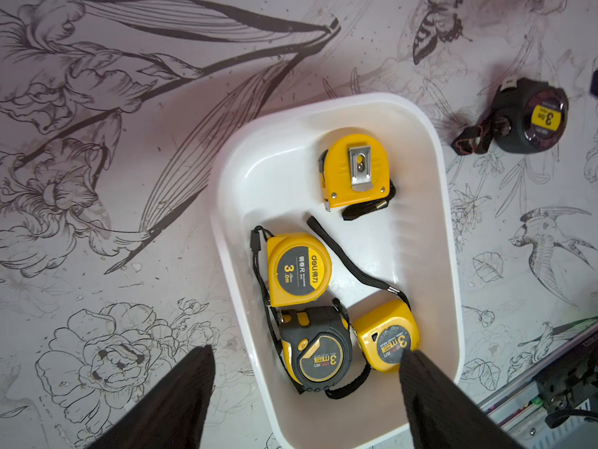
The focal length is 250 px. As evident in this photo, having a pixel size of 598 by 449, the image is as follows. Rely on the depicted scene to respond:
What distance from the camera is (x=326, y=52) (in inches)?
8.34

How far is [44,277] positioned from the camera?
8.07 inches

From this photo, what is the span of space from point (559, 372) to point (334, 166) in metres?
0.388

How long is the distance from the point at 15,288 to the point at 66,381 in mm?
82

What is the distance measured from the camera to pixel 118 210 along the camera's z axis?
206mm

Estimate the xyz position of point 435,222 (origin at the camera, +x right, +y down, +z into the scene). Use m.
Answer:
(0.107, -0.001, 0.191)

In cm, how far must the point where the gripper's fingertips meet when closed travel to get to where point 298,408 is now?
16.4

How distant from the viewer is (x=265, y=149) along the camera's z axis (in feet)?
0.705

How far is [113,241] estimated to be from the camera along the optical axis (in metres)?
0.209

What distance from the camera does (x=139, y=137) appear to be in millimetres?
200

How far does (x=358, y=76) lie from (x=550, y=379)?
0.416 meters

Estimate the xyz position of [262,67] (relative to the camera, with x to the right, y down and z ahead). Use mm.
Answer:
(-29, -120, 206)

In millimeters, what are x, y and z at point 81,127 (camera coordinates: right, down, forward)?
(-160, -68, 193)

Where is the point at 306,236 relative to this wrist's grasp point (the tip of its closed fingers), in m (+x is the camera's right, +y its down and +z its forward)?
(0.002, -0.040, 0.115)

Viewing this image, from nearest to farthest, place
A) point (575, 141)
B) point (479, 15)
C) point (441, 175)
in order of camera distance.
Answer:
point (441, 175), point (479, 15), point (575, 141)

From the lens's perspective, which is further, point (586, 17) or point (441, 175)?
point (586, 17)

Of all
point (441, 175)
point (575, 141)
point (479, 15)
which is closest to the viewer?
point (441, 175)

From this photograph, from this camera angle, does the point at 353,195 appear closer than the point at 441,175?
No

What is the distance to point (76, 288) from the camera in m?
0.210

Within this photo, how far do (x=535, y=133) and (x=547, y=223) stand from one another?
12.5 centimetres

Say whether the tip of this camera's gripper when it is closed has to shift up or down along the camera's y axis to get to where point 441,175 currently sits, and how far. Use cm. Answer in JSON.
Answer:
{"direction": "up", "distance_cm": 8.2}

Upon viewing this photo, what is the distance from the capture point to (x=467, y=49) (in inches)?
9.12

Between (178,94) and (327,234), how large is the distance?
16.1 cm

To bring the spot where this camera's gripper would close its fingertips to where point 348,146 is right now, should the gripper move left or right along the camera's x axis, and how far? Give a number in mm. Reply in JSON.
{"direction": "right", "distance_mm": 36}

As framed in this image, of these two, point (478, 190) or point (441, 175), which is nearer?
point (441, 175)

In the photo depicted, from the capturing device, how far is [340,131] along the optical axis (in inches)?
8.41

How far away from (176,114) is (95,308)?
0.162 metres
